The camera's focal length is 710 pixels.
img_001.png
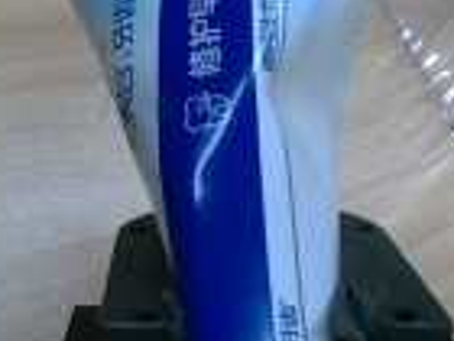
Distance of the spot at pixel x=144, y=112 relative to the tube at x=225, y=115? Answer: 1.0 cm
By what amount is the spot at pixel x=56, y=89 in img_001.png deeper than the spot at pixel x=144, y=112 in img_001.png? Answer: 10.6 cm
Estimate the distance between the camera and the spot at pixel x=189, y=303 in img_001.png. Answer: 8.1 cm
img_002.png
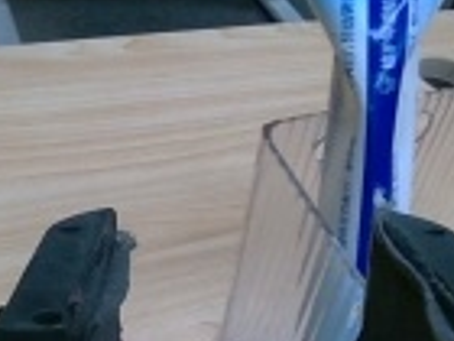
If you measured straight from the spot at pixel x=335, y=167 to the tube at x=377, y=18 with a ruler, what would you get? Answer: 4.7 cm
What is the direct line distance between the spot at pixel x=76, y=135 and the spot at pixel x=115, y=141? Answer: 2.2 cm
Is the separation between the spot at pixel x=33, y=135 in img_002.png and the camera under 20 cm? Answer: no
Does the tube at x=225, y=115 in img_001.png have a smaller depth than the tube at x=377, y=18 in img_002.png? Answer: yes
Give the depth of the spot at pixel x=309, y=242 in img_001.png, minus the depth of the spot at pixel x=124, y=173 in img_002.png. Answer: -29.1 cm
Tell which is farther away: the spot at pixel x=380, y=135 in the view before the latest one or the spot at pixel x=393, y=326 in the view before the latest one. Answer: the spot at pixel x=380, y=135 in the view before the latest one
